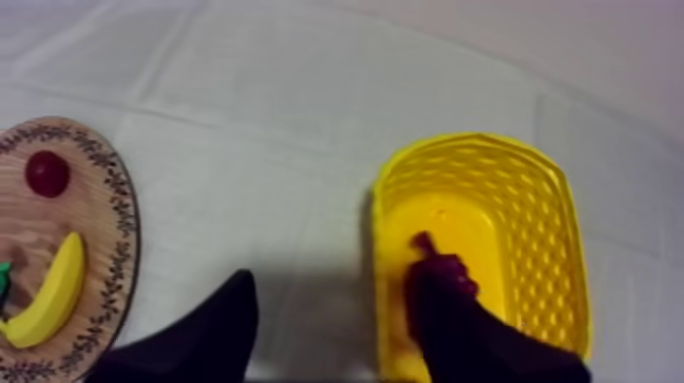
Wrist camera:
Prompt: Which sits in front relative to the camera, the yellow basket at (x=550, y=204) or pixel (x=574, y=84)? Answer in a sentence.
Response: Comparing how far the yellow basket at (x=550, y=204) and pixel (x=574, y=84) are from the camera, the nearer is the yellow basket at (x=550, y=204).

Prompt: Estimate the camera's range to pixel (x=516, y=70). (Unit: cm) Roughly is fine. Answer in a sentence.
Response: Pixel (x=516, y=70) is at a depth of 47 centimeters.

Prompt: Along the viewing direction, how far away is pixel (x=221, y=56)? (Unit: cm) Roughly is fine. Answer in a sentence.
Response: In this image, the depth of pixel (x=221, y=56) is roughly 41 centimeters.

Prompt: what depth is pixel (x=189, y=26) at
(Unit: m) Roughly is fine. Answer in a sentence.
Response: From the viewpoint of this photo, pixel (x=189, y=26) is 0.42 meters away.

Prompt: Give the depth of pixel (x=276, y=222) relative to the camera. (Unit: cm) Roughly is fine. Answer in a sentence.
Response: Pixel (x=276, y=222) lies at roughly 36 centimeters from the camera.

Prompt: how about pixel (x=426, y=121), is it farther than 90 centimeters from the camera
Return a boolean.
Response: False

